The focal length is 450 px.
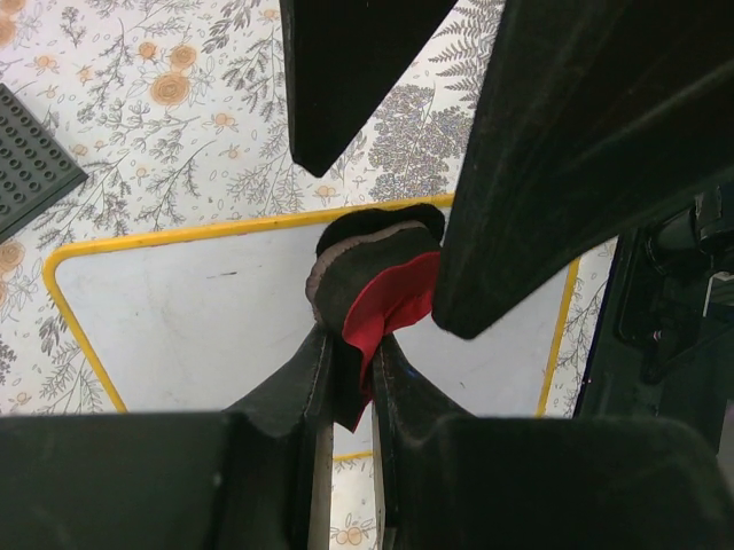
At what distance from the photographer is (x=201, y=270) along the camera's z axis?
243 mm

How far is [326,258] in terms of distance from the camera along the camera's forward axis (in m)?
0.117

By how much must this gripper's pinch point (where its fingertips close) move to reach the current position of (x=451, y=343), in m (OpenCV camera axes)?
(0.063, 0.025, 0.150)

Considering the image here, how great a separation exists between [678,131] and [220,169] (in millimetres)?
425

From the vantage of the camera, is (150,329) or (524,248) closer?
(524,248)

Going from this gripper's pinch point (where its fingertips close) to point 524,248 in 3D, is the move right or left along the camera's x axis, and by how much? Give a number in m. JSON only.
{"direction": "right", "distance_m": 0.029}

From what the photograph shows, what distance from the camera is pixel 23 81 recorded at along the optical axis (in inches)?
18.09

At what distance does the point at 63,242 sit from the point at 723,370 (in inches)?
24.04

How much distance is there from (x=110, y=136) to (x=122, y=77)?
2.79 inches

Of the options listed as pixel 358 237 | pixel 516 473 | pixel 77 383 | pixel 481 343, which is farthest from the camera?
pixel 77 383

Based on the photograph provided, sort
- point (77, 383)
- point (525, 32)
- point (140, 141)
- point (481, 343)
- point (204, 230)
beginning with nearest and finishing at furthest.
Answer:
1. point (525, 32)
2. point (204, 230)
3. point (481, 343)
4. point (77, 383)
5. point (140, 141)

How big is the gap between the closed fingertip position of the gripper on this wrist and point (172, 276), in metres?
0.138

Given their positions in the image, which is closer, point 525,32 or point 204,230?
point 525,32

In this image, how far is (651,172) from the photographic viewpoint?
0.067 meters

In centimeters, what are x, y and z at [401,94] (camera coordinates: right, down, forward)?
(4.6, -19.1, 46.4)

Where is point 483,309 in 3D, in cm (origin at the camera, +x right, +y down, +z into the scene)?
(2.3, 0.6, 8.4)

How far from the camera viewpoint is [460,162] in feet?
1.460

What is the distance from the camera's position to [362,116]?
13.9 cm

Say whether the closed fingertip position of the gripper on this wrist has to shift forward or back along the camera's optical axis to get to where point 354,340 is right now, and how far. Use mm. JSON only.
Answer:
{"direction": "back", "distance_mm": 39}

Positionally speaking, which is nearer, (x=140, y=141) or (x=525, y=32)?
(x=525, y=32)

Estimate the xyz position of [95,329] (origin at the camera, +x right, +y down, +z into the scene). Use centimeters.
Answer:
(-15.0, 2.9, 25.5)

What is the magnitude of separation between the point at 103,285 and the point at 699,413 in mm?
470

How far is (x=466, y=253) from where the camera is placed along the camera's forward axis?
0.076 metres

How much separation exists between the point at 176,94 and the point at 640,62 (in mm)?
490

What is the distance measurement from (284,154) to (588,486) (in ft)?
1.455

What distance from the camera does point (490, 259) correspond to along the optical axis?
0.075 m

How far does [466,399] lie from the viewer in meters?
0.332
